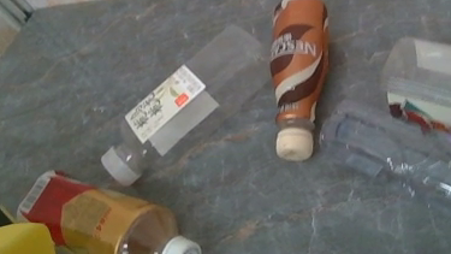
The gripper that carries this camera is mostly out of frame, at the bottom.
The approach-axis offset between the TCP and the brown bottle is 0.320 meters.
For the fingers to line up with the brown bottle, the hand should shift 0.012 meters to the right.
